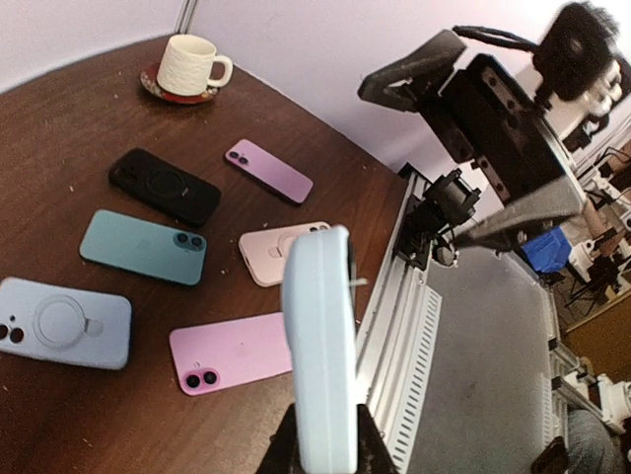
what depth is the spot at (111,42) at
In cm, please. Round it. Approximately 54 cm
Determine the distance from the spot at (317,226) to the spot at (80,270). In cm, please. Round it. Approximately 33 cm
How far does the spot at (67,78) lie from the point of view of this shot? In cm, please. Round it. Approximately 42 cm
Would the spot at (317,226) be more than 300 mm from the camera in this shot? Yes
